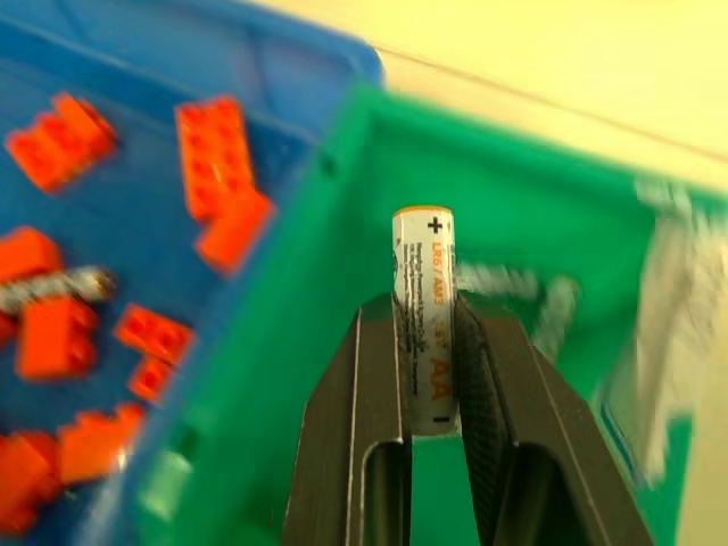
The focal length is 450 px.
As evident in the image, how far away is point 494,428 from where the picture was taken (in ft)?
0.199

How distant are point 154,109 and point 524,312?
0.205 meters

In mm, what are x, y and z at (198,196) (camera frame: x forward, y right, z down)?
(202, -73, -35)

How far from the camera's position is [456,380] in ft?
0.278

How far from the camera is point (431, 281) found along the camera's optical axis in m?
0.089

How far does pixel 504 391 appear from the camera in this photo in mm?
61

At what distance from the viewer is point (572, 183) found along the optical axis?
0.140 meters

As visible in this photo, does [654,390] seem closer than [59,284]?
Yes

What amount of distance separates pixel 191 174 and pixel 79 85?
0.324 ft

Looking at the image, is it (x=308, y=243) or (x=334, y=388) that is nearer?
(x=334, y=388)

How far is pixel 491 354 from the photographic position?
0.219ft

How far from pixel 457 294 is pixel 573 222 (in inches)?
3.33

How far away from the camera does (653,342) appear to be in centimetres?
11.9

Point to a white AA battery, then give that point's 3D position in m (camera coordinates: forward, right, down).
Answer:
(422, 330), at (0.086, 0.012, 0.011)

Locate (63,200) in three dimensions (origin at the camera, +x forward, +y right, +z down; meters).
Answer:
(0.216, -0.144, -0.035)

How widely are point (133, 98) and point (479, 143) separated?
0.186m

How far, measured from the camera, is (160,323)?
18.6 cm
